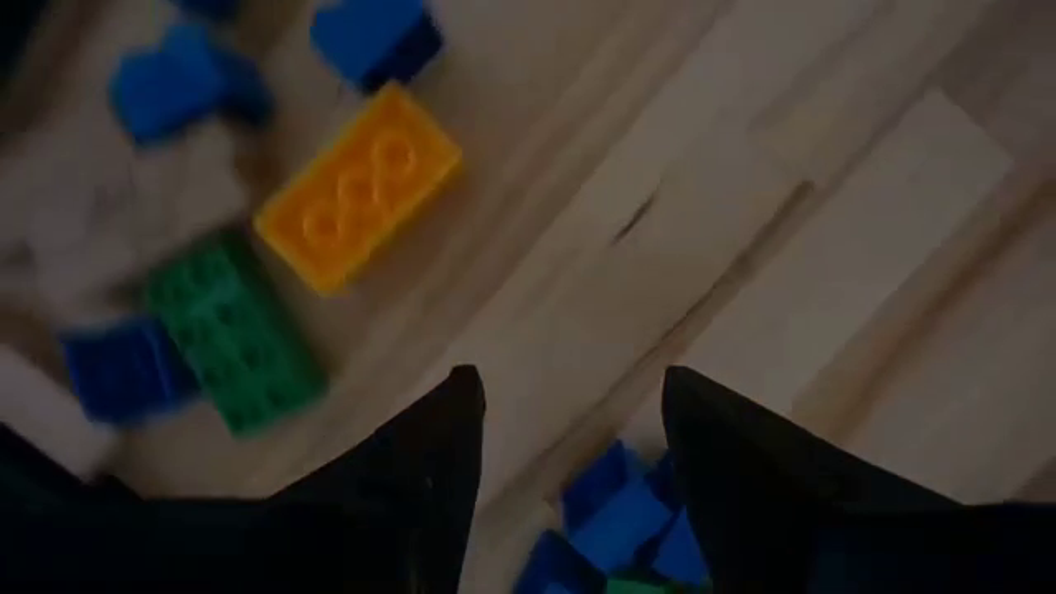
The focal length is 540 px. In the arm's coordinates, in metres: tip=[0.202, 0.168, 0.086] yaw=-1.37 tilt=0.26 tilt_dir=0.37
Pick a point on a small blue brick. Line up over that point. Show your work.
Small blue brick: at (375, 35)
Where the gripper would land: (570, 331)
Error right in the image: about -0.057 m
Error up in the image: about 0.092 m
Image right, in the arm's axes = (cos(yaw), sin(yaw)) = (cos(-1.37), sin(-1.37)) = (0.199, -0.980)
Image up, in the arm's axes = (-sin(yaw), cos(yaw)) = (0.980, 0.199)
Move = error right * image right + error up * image up = -0.057 * (0.199, -0.980) + 0.092 * (0.980, 0.199) = (0.079, 0.074) m
New position = tip + move = (0.202, 0.168) + (0.079, 0.074) = (0.281, 0.242) m
Length of the move = sqrt(0.079^2 + 0.074^2) = 0.108 m
Lined up before moving (within 0.02 m)? 0.108 >= 0.02, so no
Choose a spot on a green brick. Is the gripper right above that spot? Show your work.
Green brick: at (210, 296)
Where the gripper would land: (570, 331)
Error right in the image: about -0.123 m
Error up in the image: about 0.015 m
Image right, in the arm's axes = (cos(yaw), sin(yaw)) = (cos(-1.37), sin(-1.37)) = (0.199, -0.980)
Image up, in the arm's axes = (-sin(yaw), cos(yaw)) = (0.980, 0.199)
Move = error right * image right + error up * image up = -0.123 * (0.199, -0.980) + 0.015 * (0.980, 0.199) = (-0.010, 0.124) m
New position = tip + move = (0.202, 0.168) + (-0.010, 0.124) = (0.192, 0.292) m
Length of the move = sqrt((-0.010)^2 + 0.124^2) = 0.124 m
Lined up (within 0.02 m)? 0.124 >= 0.02, so no
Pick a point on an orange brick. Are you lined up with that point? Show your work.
Orange brick: at (368, 182)
Where the gripper would land: (570, 331)
Error right in the image: about -0.065 m
Error up in the image: about 0.052 m
Image right, in the arm's axes = (cos(yaw), sin(yaw)) = (cos(-1.37), sin(-1.37)) = (0.199, -0.980)
Image up, in the arm's axes = (-sin(yaw), cos(yaw)) = (0.980, 0.199)
Move = error right * image right + error up * image up = -0.065 * (0.199, -0.980) + 0.052 * (0.980, 0.199) = (0.038, 0.074) m
New position = tip + move = (0.202, 0.168) + (0.038, 0.074) = (0.240, 0.242) m
Length of the move = sqrt(0.038^2 + 0.074^2) = 0.083 m
Lined up (within 0.02 m)? 0.083 >= 0.02, so no
